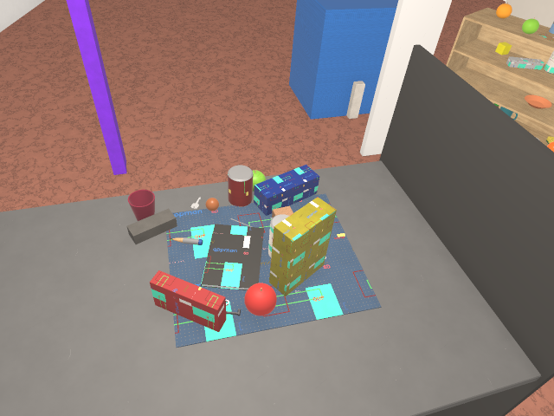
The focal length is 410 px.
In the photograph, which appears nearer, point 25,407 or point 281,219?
point 25,407

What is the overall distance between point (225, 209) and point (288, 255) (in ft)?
1.239

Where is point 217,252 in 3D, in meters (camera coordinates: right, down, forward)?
(-0.160, 0.120, 1.102)

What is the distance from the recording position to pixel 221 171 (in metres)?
2.527

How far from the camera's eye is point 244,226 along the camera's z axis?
1.176 metres

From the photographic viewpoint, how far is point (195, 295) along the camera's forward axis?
90.2 centimetres

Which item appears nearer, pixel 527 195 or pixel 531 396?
pixel 527 195

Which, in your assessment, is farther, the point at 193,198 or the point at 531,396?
the point at 531,396

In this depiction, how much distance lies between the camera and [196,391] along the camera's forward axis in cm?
85.1

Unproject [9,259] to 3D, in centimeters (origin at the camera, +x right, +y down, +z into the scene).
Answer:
(-68.9, 13.3, 105.7)

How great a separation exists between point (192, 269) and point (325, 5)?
2113 mm

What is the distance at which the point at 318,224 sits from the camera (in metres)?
0.931

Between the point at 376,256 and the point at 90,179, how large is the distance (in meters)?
1.874

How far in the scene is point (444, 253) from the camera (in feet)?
3.842

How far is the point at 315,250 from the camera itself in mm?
1007

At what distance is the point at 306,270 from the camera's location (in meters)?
1.038

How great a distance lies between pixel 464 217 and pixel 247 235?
1.935ft
